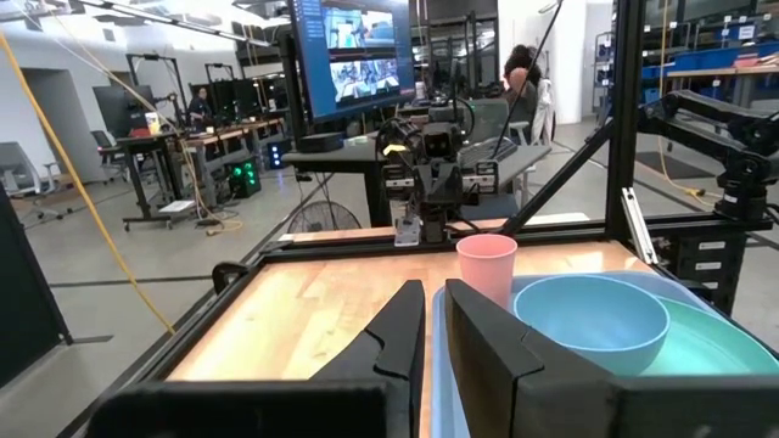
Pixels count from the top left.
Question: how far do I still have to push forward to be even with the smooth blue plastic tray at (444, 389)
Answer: 252 millimeters

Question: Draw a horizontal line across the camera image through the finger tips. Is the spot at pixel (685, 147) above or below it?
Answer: above

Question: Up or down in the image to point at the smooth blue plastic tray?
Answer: down

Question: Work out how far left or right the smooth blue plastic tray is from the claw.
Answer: right by 47 millimeters

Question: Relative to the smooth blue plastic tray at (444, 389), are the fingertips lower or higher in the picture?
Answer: higher

